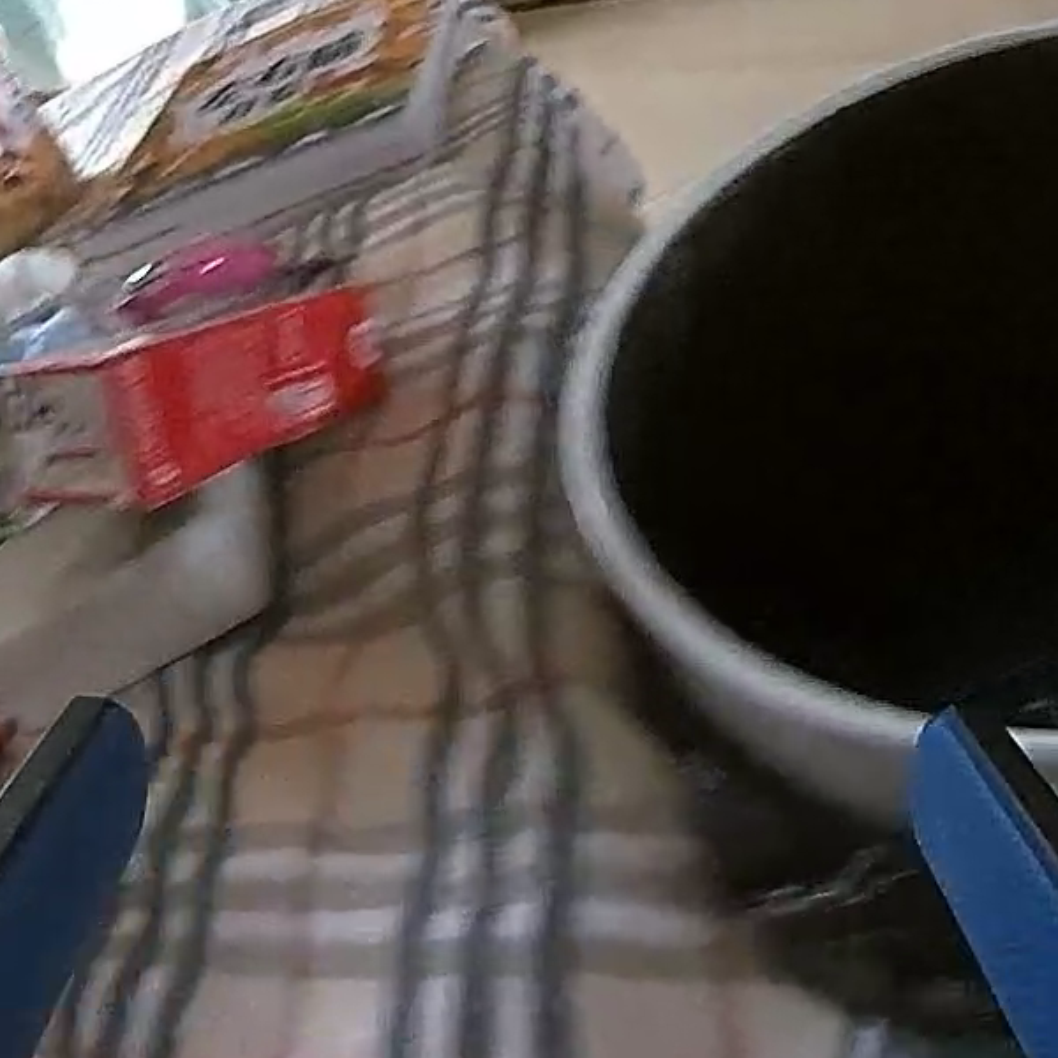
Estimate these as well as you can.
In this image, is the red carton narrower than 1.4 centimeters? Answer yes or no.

No

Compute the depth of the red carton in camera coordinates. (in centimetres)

21.1 centimeters

